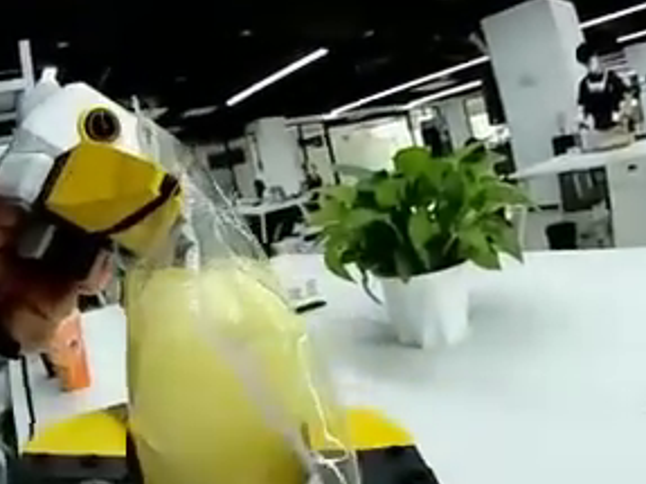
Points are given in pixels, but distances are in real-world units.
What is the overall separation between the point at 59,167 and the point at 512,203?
0.70m

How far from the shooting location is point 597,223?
339.9 cm

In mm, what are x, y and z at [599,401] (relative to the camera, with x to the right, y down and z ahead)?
(330, 187, 462)

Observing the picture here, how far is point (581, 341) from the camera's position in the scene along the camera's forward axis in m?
0.62

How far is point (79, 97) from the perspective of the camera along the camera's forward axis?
9.02 inches

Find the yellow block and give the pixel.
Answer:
(205,399)

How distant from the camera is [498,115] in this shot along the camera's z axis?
5.72m

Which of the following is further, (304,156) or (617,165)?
(304,156)

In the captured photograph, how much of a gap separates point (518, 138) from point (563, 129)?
63.5 cm

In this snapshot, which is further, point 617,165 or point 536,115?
point 536,115

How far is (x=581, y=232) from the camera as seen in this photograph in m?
3.55

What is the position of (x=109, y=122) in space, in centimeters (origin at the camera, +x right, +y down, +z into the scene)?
(-11.6, -6.5, 23.5)

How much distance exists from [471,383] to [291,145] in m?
5.58

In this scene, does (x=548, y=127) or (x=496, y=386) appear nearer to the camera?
(x=496, y=386)

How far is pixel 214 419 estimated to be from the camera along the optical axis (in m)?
0.08

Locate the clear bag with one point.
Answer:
(250, 455)

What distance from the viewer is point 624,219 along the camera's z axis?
2681 millimetres

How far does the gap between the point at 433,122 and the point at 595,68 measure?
2560mm

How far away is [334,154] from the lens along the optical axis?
5880 millimetres
